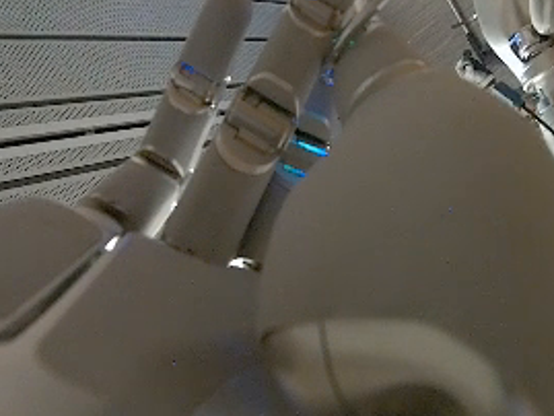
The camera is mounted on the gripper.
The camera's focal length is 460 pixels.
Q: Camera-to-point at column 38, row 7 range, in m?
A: 1.31 meters
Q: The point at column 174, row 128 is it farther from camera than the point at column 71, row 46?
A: nope
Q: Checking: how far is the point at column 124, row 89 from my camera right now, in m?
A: 1.43 meters
